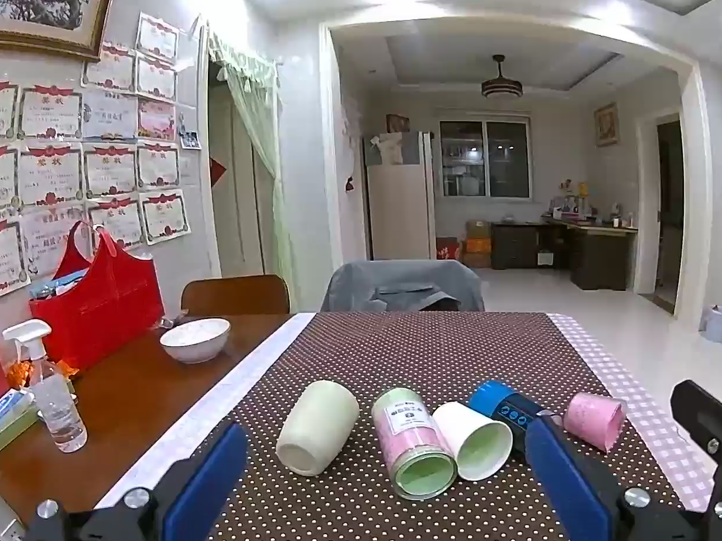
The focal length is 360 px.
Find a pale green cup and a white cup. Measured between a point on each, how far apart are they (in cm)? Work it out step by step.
Pale green cup: pixel (318, 427), depth ~ 37.7 cm
White cup: pixel (473, 440), depth ~ 37.3 cm
Difference in the image plane ~ 17.1 cm
Depth difference = 37.7 - 37.3 = 0.4 cm
Distance = sqrt(difference in the image plane**2 + depth difference**2) = sqrt(17.1**2 + 0.4**2) = 17.1 cm
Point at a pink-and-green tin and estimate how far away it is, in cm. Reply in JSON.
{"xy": [413, 446], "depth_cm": 33.9}
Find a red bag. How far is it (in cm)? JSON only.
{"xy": [100, 305], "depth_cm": 69.0}
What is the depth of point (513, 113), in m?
4.180
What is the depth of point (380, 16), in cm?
198.5
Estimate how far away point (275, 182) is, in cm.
230.9
